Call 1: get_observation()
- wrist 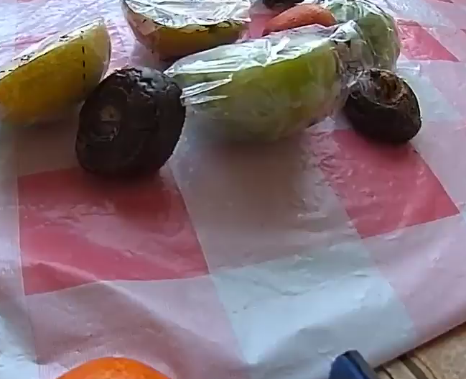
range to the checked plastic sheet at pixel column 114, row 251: 133 mm.
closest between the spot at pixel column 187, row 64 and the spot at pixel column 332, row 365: The spot at pixel column 332, row 365.
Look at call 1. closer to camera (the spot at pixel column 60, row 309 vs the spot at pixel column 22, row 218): The spot at pixel column 60, row 309.
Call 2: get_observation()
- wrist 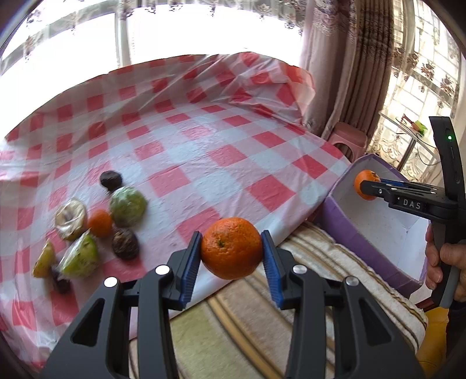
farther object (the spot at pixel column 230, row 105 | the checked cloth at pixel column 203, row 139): The spot at pixel column 230, row 105.
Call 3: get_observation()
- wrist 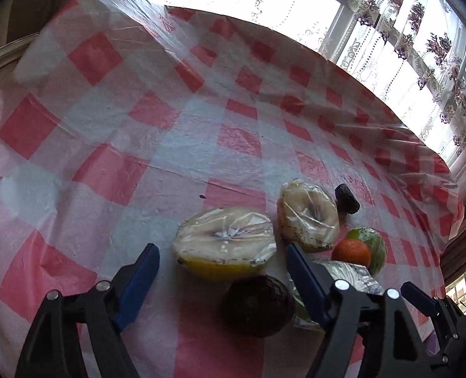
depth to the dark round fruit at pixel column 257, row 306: 95 mm.
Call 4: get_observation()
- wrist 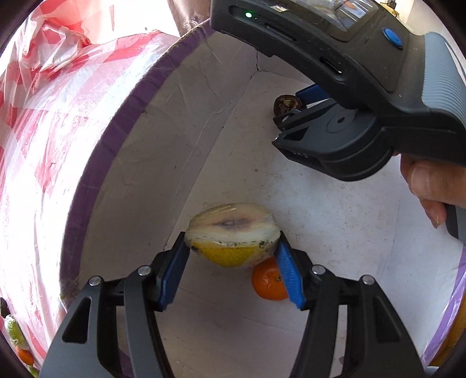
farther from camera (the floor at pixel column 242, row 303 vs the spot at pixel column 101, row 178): The floor at pixel column 242, row 303.
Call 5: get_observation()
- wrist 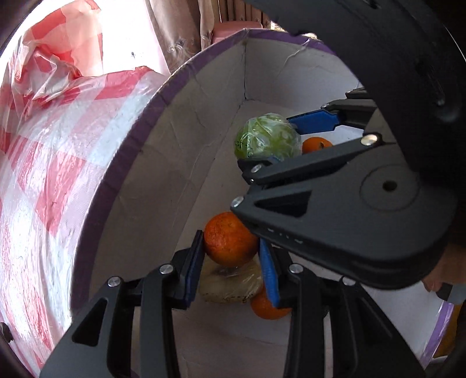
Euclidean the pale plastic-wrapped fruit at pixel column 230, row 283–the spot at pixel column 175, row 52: 1030 mm.
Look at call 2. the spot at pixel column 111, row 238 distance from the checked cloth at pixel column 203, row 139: 259 mm.
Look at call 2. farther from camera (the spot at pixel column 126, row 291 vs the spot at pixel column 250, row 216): The spot at pixel column 250, row 216.
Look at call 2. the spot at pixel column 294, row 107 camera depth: 400 mm.
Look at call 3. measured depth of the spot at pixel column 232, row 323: 97 mm.
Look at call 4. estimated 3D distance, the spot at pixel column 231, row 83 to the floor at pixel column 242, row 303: 212 mm.
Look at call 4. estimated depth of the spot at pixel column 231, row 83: 158 mm.
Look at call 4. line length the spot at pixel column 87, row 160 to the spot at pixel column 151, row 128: 41 mm.
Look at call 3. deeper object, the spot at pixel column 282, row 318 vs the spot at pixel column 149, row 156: The spot at pixel column 149, row 156.
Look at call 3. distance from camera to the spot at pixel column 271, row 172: 222 mm.
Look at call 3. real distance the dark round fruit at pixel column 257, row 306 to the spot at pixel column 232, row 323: 21 mm.
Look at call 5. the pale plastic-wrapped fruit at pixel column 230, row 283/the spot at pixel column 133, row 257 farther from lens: The pale plastic-wrapped fruit at pixel column 230, row 283.
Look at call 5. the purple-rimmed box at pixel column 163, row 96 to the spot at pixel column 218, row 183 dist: 115 mm.
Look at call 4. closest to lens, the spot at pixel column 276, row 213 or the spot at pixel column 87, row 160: The spot at pixel column 87, row 160.
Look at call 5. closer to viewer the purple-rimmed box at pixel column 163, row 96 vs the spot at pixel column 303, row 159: The spot at pixel column 303, row 159.
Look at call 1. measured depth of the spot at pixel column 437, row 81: 249 mm.
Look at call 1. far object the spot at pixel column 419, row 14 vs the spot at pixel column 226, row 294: The spot at pixel column 419, row 14.
